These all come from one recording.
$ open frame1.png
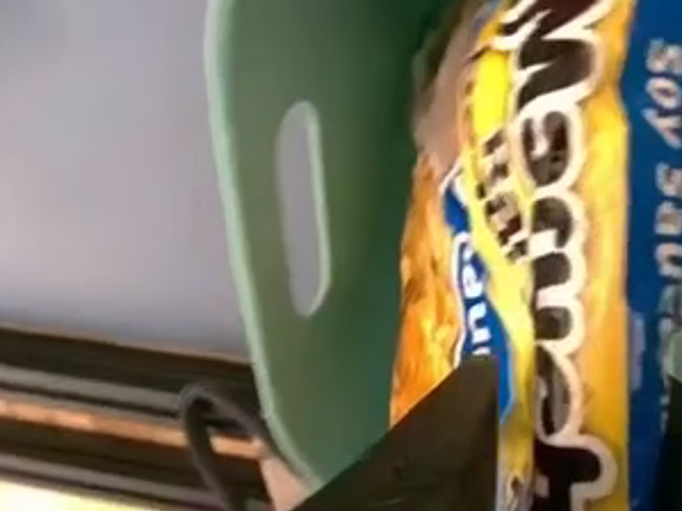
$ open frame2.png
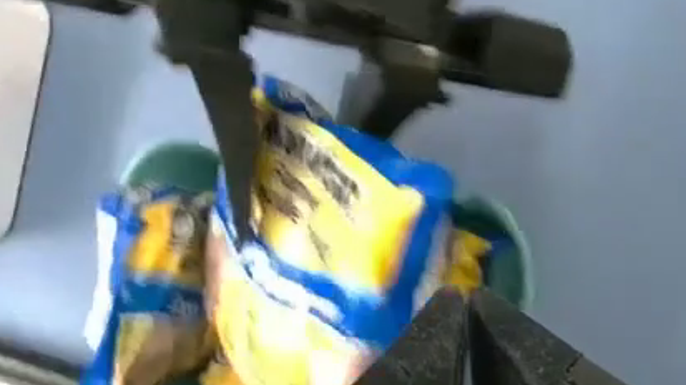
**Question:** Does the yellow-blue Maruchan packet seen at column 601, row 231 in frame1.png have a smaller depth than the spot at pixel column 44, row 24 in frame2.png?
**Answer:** yep

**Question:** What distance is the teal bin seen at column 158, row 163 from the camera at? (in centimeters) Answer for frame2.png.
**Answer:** 28.2

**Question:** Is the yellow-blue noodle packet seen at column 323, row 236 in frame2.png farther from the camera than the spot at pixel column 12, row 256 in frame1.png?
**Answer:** nope

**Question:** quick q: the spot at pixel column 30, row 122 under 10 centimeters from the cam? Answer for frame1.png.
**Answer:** nope

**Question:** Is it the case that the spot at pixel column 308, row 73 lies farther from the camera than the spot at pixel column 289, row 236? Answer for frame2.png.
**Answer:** yep

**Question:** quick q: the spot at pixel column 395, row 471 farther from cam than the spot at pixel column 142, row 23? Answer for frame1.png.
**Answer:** nope

